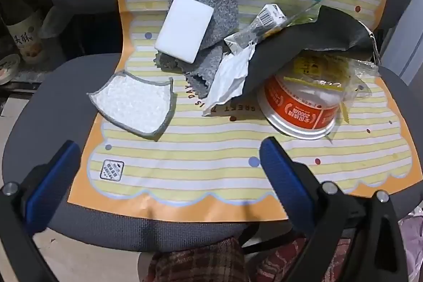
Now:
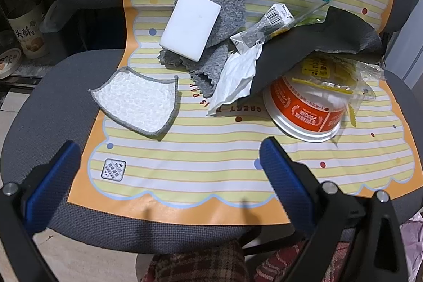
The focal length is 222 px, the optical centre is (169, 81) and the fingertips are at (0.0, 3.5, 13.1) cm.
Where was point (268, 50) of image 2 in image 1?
[260, 50]
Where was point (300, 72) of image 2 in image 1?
[291, 71]
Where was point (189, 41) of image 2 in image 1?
[183, 44]
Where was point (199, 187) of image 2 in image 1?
[196, 185]
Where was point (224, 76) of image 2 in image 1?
[218, 77]
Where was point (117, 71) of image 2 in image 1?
[114, 75]
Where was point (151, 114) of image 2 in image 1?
[148, 116]
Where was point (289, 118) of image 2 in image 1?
[283, 116]
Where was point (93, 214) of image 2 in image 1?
[92, 213]
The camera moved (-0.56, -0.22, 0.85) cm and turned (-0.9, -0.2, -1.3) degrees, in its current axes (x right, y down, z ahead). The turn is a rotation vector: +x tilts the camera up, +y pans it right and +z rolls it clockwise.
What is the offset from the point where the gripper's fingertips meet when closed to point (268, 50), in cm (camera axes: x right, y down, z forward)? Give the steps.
In image 1: (260, 50)
Lens distortion: small
Without the rotation = (260, 50) rotated by (0.9, 0.2, 1.3) degrees = (262, 48)
Shift in x = 262 - 268 = -6 px, too small to triangulate
Depth by eye: about 28.6 cm
Right of the camera: about 13.7 cm
Down from the camera: about -4.3 cm
From the fingertips = (right, down, depth) - fingertips = (13.7, -4.3, 28.6) - (0.0, 3.5, 13.1) = (13.7, -7.8, 15.5) cm
If I closed now, would that point be between the fingertips? no
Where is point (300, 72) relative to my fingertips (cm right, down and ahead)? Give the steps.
In image 1: (291, 71)
Lens distortion: too large to triangulate
Depth by eye: about 23.3 cm
Right of the camera: about 15.6 cm
Down from the camera: about -1.0 cm
From the fingertips = (right, down, depth) - fingertips = (15.6, -1.0, 23.3) - (0.0, 3.5, 13.1) = (15.6, -4.5, 10.2) cm
If I closed now, would that point be between the fingertips? no
